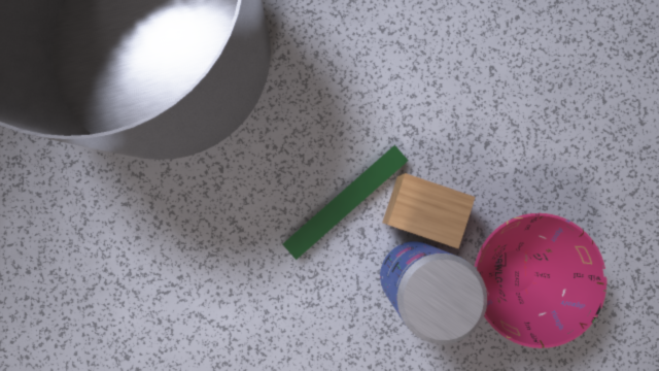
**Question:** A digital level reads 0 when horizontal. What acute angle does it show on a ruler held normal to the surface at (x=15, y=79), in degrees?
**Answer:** 1 degree

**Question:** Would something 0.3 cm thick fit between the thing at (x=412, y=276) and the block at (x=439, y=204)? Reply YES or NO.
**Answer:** YES

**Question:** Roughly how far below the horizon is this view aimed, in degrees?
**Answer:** 88 degrees

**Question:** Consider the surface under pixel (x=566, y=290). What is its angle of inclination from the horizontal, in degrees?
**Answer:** 57 degrees

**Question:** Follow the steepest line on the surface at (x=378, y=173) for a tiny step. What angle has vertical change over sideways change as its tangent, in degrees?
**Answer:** 0 degrees

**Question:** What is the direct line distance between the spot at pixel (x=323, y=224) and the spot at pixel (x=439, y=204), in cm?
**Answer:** 11.0 cm

